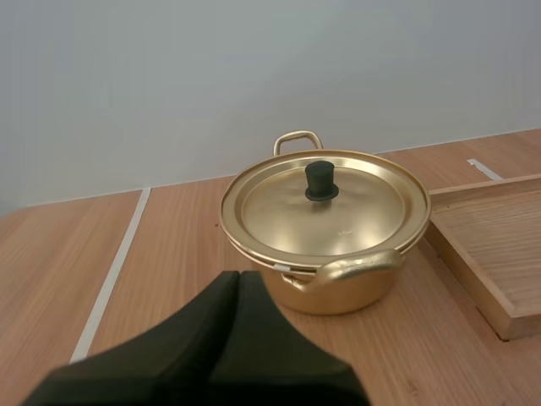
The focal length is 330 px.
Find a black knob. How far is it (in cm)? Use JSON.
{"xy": [321, 181], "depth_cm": 25.7}
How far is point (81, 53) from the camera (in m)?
0.38
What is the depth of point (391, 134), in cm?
47.7
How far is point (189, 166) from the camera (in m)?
0.47
